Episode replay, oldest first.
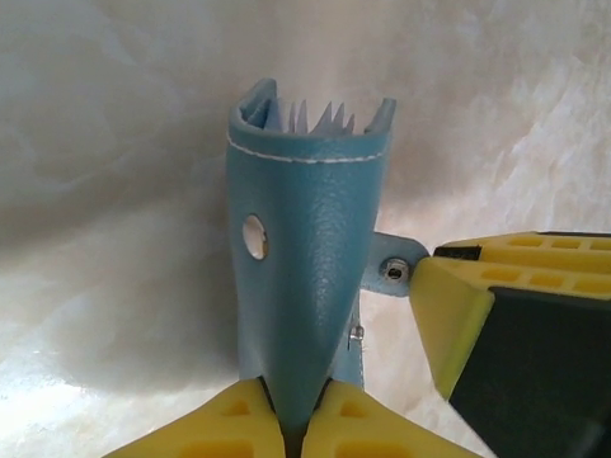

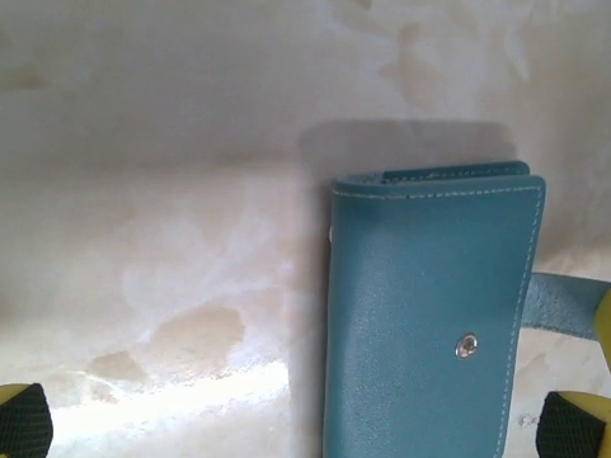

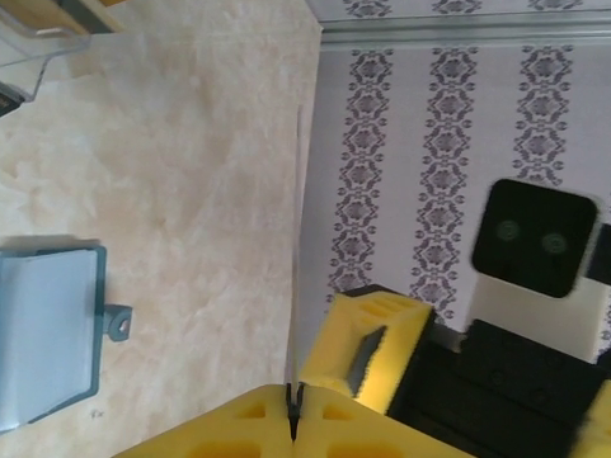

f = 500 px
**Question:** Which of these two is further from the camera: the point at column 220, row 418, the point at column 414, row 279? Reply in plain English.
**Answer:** Farther: the point at column 414, row 279

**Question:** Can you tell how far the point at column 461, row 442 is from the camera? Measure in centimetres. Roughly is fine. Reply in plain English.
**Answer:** 19 cm or so.

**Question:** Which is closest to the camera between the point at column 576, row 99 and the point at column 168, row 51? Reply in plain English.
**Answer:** The nearer one is the point at column 168, row 51.

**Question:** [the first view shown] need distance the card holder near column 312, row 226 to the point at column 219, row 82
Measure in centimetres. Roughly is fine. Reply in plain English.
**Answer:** Around 9 cm.

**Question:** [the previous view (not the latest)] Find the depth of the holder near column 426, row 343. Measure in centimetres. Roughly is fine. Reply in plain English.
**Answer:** Looks like 15 cm.

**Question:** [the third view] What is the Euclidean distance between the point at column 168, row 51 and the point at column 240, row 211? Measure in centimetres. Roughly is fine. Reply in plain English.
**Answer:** Looks like 21 cm.

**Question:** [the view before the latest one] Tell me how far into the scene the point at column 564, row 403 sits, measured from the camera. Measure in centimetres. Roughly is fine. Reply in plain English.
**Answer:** Somewhere near 9 cm.

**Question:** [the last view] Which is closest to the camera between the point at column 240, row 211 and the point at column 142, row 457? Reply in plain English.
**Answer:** the point at column 142, row 457

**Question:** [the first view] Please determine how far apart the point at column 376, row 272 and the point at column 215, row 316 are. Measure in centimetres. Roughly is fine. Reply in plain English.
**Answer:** Roughly 5 cm in a straight line.

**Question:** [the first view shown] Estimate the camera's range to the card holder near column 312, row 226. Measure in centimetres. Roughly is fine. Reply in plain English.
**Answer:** The card holder near column 312, row 226 sits about 7 cm away.

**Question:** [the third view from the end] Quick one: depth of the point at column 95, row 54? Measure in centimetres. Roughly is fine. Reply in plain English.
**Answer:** Close to 12 cm.

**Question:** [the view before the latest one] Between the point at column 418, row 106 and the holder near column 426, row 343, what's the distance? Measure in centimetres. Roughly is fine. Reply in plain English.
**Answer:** ~7 cm

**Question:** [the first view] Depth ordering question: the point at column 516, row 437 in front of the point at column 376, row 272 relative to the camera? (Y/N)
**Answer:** Y.

